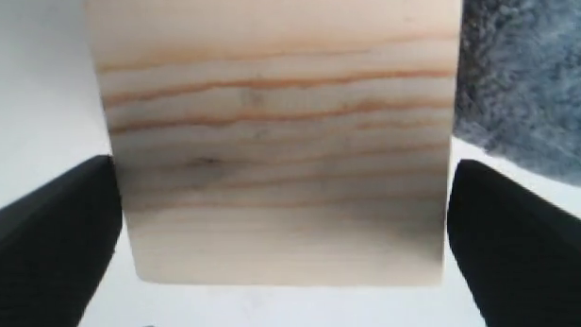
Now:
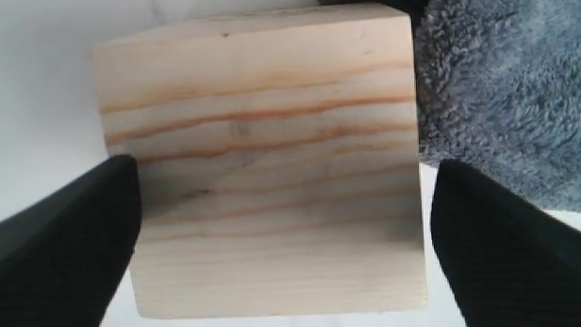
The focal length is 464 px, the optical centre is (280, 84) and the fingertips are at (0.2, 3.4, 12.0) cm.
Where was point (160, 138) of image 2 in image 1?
[164, 102]
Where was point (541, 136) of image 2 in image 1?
out of view
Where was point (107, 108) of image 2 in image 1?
[104, 66]
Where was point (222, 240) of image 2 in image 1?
[226, 211]
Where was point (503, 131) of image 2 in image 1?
[546, 104]
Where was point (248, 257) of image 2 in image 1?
[254, 228]
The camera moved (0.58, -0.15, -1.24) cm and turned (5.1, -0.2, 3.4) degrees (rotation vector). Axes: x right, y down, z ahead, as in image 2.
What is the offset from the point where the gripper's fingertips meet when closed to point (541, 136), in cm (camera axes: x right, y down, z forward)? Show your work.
Same point in image 1: out of view, so can't triangulate
Estimated depth: about 12.6 cm
Right of the camera = (x - centre x) * depth / focal length = (541 - 280) * 12.6 / 464 = 7.1 cm
Down from the camera = (y - centre y) * depth / focal length = (136 - 84) * 12.6 / 464 = 1.4 cm
Offset = (right, down, depth) - fingertips = (7.1, 1.4, 12.6) - (0.2, 3.4, 12.0) = (6.9, -2.0, 0.6) cm
Between the fingers? no
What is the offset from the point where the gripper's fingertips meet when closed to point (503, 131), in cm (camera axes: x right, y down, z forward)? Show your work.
Same point in image 1: (546, 104)
Lens distortion: small
With the camera's turn undone = (546, 104) rotated by (-5.1, 0.2, -3.4) degrees = (552, 130)
Shift in x = 552 - 503 = 49 px
Pixels from centre = 552 - 280 = 272 px
Depth = (focal length * move right - pixels from centre * move ahead) / shift = (464 * 0.58 - 272 * (-1.24)) / 49 = (269.12 - (-337.28)) / 49 = 606.4 / 49 = 12.4 cm
Right of the camera = (x - centre x) * depth / focal length = (503 - 280) * 12.4 / 464 = 6.0 cm
Down from the camera = (y - centre y) * depth / focal length = (131 - 84) * 12.4 / 464 = 1.3 cm
Offset = (right, down, depth) - fingertips = (6.0, 1.3, 12.4) - (0.2, 3.4, 12.0) = (5.8, -2.1, 0.4) cm
Between the fingers? no
